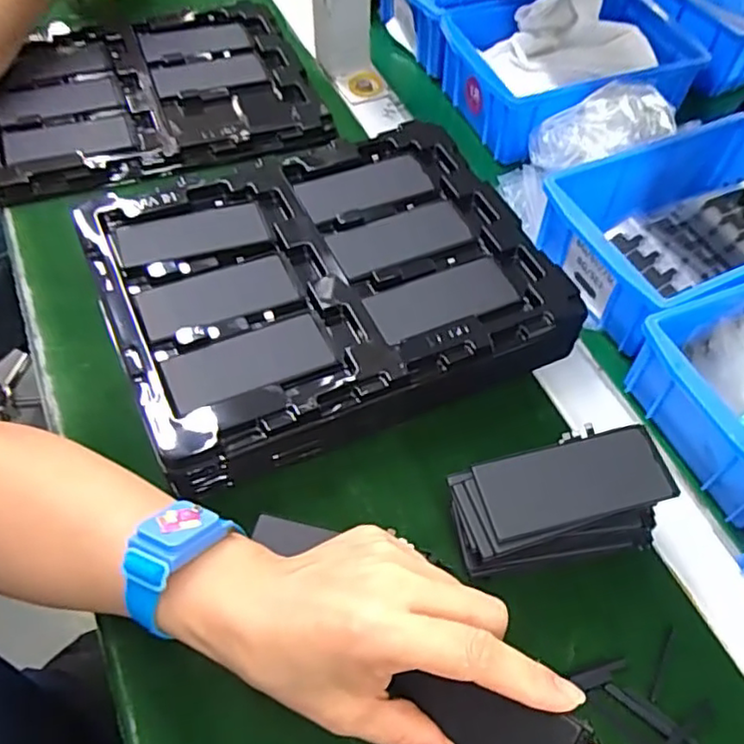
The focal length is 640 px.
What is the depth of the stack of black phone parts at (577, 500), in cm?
35.2
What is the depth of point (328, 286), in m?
0.416
